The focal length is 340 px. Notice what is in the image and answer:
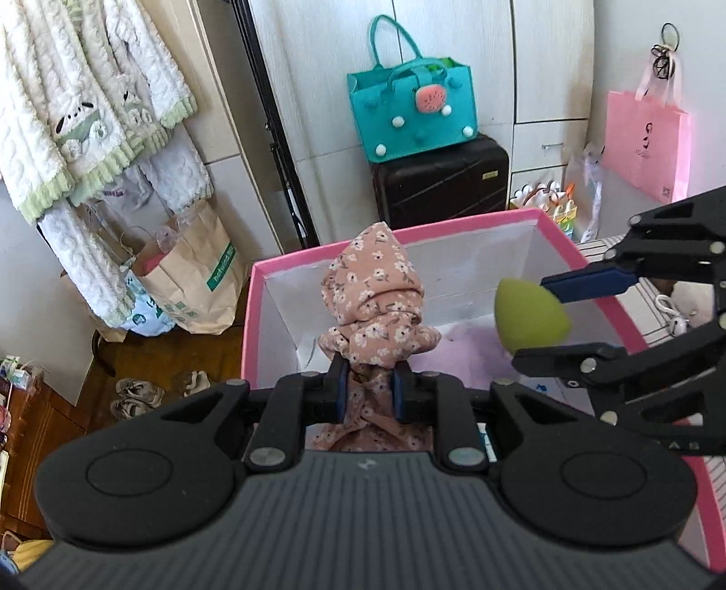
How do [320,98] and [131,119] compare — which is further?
[320,98]

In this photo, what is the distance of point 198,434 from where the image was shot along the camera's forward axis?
0.061 metres

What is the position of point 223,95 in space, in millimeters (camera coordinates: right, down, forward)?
(-424, -554, 845)

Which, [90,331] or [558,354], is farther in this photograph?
[90,331]

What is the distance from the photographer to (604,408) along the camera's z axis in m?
0.094

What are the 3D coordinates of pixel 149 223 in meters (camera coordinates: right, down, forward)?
(-0.794, -0.208, 1.057)

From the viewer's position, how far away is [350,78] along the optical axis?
2.436 feet

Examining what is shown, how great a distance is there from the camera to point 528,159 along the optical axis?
3.411 ft

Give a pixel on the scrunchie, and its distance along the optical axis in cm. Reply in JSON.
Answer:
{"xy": [379, 313], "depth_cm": 13.4}

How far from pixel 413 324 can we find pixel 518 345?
0.065 metres

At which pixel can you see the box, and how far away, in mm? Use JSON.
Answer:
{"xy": [562, 236], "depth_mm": 196}

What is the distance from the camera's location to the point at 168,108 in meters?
0.686

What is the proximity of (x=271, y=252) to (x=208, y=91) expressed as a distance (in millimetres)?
655

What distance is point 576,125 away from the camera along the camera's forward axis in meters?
0.953

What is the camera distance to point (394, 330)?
126 mm

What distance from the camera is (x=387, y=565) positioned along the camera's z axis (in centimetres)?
3.5

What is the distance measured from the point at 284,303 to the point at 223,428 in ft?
0.558

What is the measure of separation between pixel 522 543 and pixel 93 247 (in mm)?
836

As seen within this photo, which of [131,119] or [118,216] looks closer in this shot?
[131,119]
